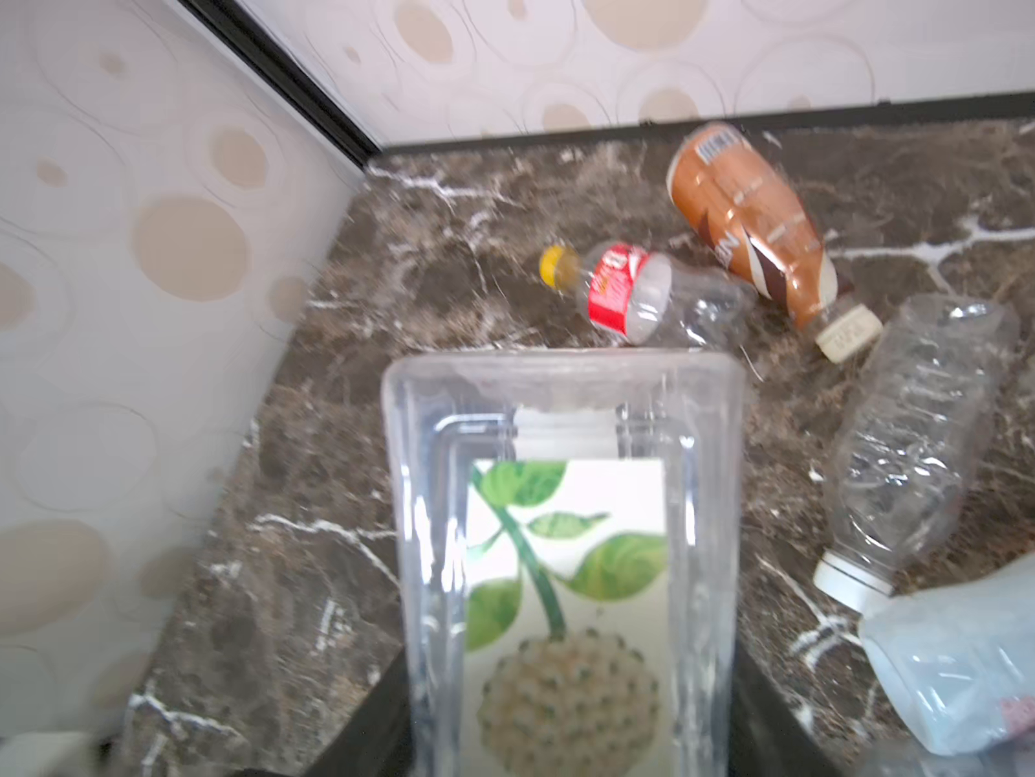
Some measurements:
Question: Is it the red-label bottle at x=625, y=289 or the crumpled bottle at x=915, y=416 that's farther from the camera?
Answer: The red-label bottle.

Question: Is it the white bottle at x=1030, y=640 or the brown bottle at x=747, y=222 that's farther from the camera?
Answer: The brown bottle.

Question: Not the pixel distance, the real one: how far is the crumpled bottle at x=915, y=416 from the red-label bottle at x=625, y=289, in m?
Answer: Approx. 0.168 metres.

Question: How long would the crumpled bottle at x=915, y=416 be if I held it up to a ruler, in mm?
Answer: Approx. 154 millimetres.

